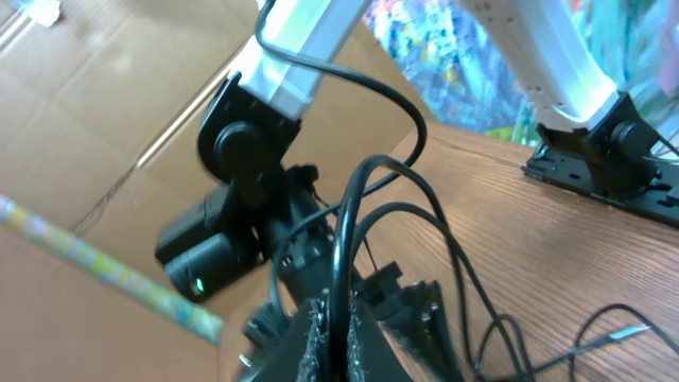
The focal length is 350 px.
What depth does the camera see the point at column 576, row 186 at, in cm? Just the number.
=> 47.6
I'd like the distance from the camera to the point at column 156, row 276. Use cm. Just the number.
=> 86.8
Estimate the camera's range to the point at column 524, row 198. Use cm. Just the number.
=> 55.0
Estimate the camera's range to the point at column 330, row 186. Use cm. Just the number.
=> 92.5
Distance of the point at column 524, row 198 relative to the point at column 576, row 186, in cm? Just the number.
=> 8.3
What depth would a depth sensor at the camera report for the point at column 545, row 334, in cm? Just the number.
=> 40.6
How far from the camera would you say the point at column 132, row 113 is, in cm? Just the number.
=> 73.8
What is the depth value of the point at column 306, row 196, in cm? Just the number.
=> 28.4
